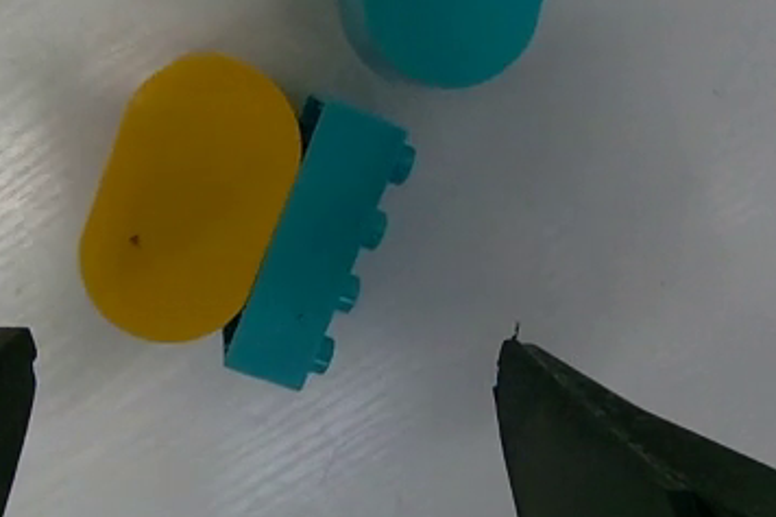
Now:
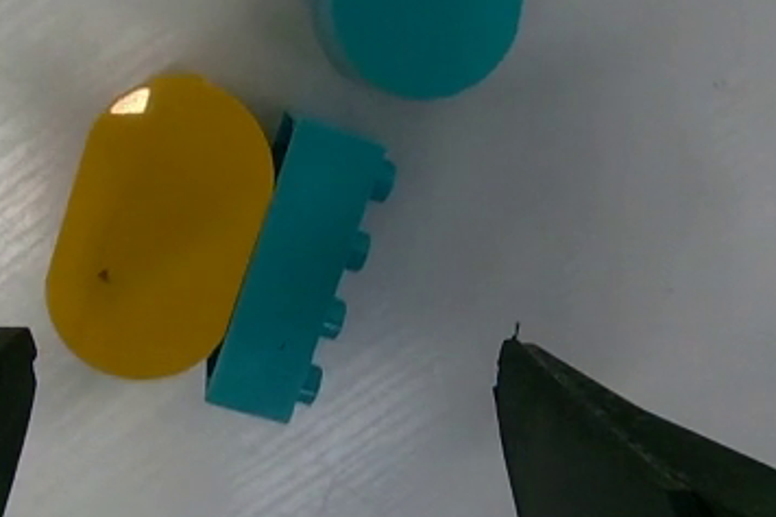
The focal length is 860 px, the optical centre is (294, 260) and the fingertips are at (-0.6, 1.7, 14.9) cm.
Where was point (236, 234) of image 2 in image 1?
[262, 207]
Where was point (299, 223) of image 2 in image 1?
[321, 201]
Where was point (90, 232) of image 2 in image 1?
[124, 198]
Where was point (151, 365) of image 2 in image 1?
[173, 329]
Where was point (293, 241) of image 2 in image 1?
[315, 216]
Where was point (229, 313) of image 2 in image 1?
[251, 283]
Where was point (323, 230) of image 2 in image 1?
[343, 208]
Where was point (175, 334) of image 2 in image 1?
[198, 300]
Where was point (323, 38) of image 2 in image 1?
[350, 27]
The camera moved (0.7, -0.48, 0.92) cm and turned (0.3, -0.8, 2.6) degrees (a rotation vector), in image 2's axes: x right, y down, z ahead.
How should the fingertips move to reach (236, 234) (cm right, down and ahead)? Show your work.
In image 1: (262, 207)
Lens distortion: small
Without the rotation = (262, 207) rotated by (-0.3, 0.8, -2.6) degrees = (272, 213)
Shift in x = 272 - 236 = 36 px
Pixels from centre = 272 - 294 = -22 px
Depth = (focal length × move right - pixels from centre × move ahead) / shift = (860 × 0.7 - (-22) × 0.92) / 36 = (602 - (-20.24)) / 36 = 622.24 / 36 = 17.3 cm
Right of the camera = (x - centre x) × depth / focal length = (236 - 294) × 17.3 / 860 = -1.2 cm
Down from the camera = (y - centre y) × depth / focal length = (234 - 260) × 17.3 / 860 = -0.5 cm
From the fingertips = (right, down, depth) - fingertips = (-1.2, -0.5, 17.3) - (-0.6, 1.7, 14.9) = (-0.6, -2.2, 2.4) cm
Is that point where the fingertips would close? no
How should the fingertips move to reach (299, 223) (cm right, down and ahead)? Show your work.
In image 1: (321, 201)
Lens distortion: small
Without the rotation = (321, 201) rotated by (-0.3, 0.8, -2.6) degrees = (330, 204)
Shift in x = 330 - 299 = 31 px
Pixels from centre = 330 - 294 = 36 px
Depth = (focal length × move right - pixels from centre × move ahead) / shift = (860 × 0.7 - 36 × 0.92) / 31 = (602 - 33.12) / 31 = 568.88 / 31 = 18.4 cm
Right of the camera = (x - centre x) × depth / focal length = (299 - 294) × 18.4 / 860 = 0.1 cm
Down from the camera = (y - centre y) × depth / focal length = (223 - 260) × 18.4 / 860 = -0.8 cm
From the fingertips = (right, down, depth) - fingertips = (0.1, -0.8, 18.4) - (-0.6, 1.7, 14.9) = (0.7, -2.5, 3.5) cm
Is that point where the fingertips would close? no
